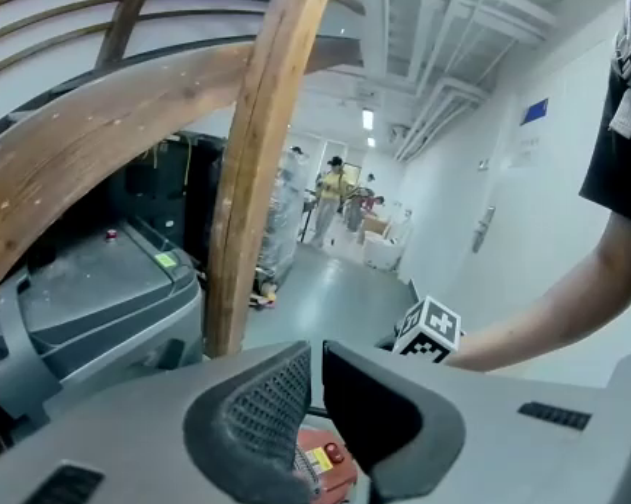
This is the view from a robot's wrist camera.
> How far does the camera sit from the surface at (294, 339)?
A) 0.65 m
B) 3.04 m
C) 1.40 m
C
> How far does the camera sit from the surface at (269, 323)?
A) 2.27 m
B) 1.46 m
B
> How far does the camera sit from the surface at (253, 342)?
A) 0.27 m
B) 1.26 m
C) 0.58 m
B
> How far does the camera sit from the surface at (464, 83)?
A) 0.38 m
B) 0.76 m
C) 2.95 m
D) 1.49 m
D
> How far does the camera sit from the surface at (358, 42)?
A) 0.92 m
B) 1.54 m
B
